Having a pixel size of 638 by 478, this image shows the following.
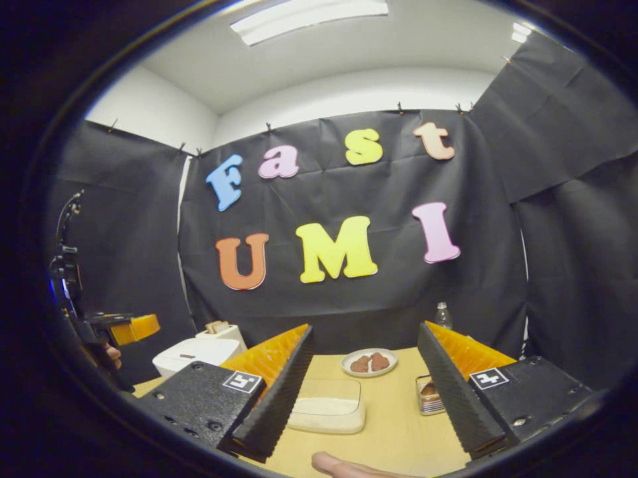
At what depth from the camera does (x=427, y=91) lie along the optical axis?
1.112 m

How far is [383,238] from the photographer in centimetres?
93.2

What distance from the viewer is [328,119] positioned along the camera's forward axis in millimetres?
1111

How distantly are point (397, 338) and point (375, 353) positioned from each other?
7.70 inches

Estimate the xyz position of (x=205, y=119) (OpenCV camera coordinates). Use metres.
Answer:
(-1.239, -1.340, 1.607)

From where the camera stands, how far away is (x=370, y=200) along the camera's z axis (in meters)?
0.992

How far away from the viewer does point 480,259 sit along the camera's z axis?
771 mm

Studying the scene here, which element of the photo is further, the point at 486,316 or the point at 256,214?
the point at 256,214

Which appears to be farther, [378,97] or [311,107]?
[311,107]

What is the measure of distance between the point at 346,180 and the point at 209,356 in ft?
3.309

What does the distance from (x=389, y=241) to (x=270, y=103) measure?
1798 millimetres

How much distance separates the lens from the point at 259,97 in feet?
5.572

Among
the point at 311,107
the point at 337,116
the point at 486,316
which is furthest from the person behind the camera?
the point at 311,107

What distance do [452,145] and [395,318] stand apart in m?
1.110

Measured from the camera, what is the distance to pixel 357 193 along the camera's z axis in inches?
39.55

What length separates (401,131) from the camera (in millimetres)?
1031

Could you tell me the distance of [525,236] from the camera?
0.653 metres

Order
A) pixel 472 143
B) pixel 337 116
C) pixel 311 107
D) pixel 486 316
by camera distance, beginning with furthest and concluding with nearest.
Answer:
pixel 311 107 → pixel 337 116 → pixel 472 143 → pixel 486 316

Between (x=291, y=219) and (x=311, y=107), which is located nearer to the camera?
(x=291, y=219)

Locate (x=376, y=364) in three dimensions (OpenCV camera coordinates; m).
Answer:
(0.174, 0.496, 0.596)

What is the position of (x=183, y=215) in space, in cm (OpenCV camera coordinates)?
(-81.1, -15.7, 106.7)

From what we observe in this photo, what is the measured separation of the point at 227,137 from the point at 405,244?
1.779 metres

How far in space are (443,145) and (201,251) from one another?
1.495m
